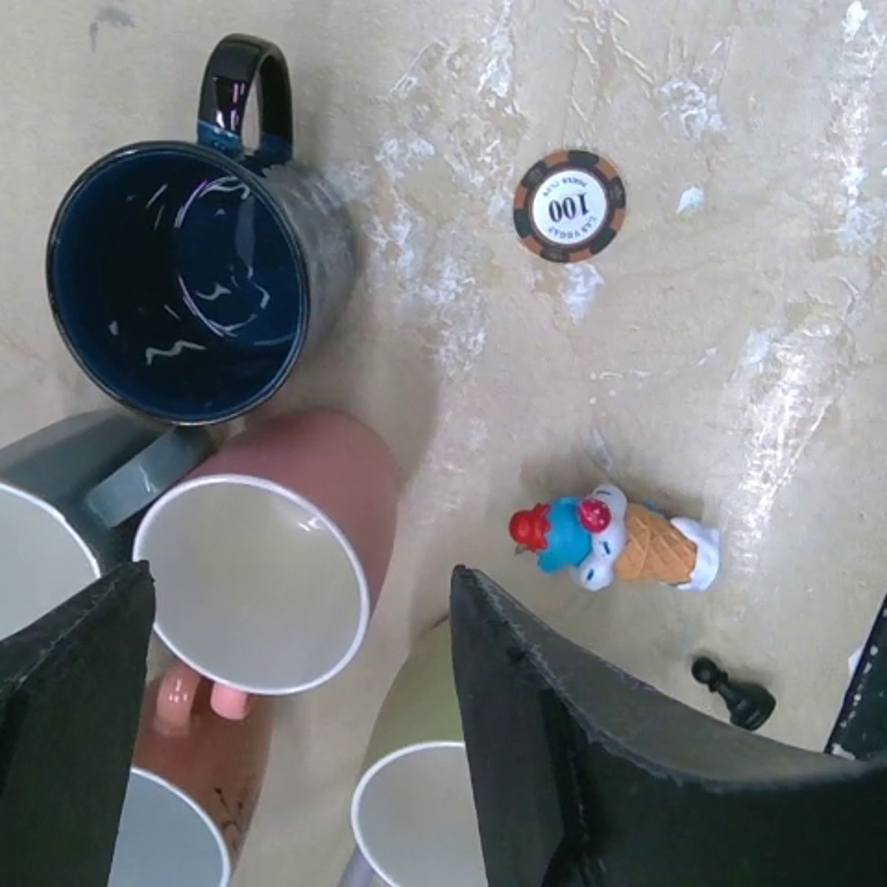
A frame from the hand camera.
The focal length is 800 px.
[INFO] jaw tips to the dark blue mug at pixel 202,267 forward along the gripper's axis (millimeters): 190
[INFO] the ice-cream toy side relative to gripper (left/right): right
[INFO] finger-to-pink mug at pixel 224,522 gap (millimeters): 140
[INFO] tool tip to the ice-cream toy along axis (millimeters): 89
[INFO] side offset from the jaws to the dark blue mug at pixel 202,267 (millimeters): left by 49
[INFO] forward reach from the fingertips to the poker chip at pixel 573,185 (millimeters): 179
